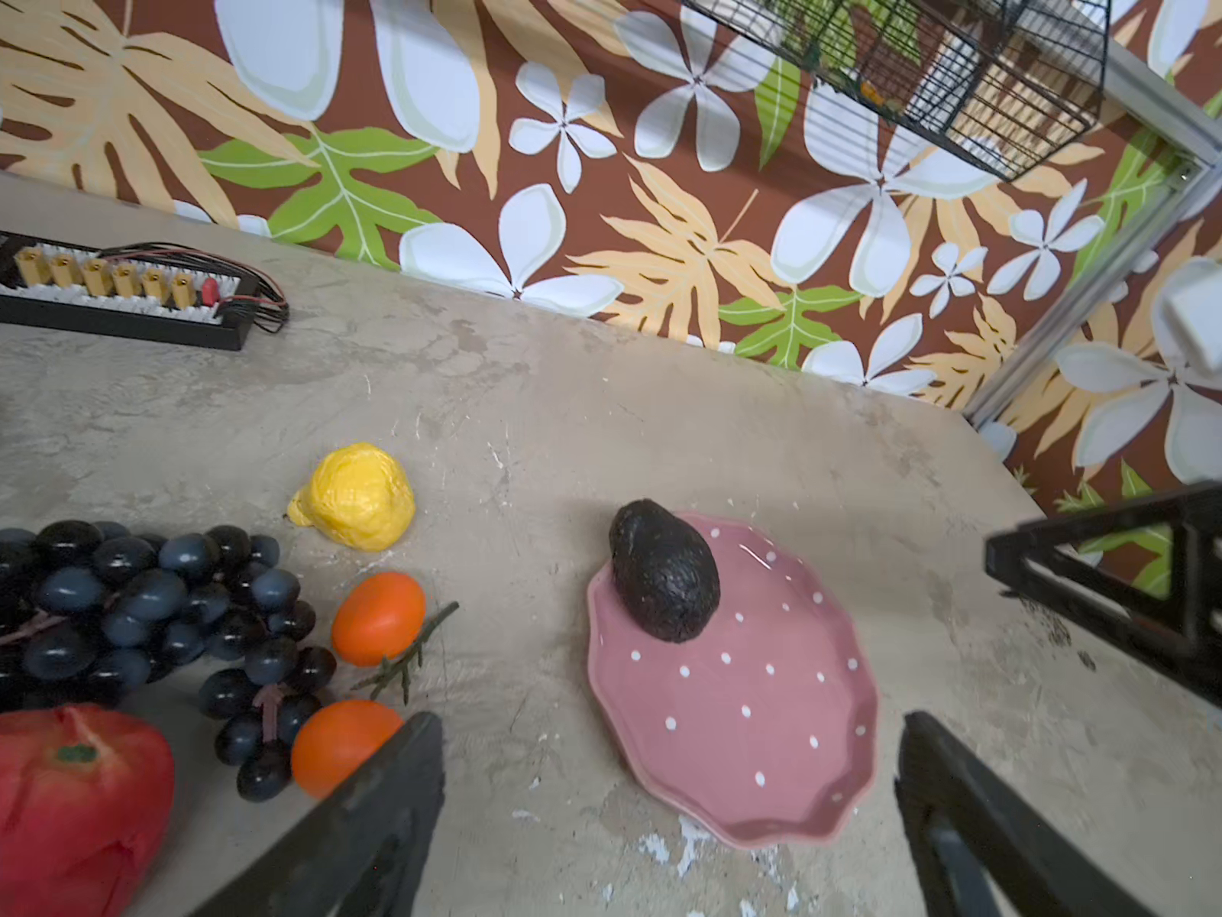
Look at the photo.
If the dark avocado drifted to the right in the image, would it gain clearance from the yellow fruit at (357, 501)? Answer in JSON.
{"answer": "yes"}
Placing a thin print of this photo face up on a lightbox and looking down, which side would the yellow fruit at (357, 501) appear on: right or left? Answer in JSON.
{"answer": "left"}
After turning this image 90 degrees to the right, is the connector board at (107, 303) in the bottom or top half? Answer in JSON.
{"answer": "top"}
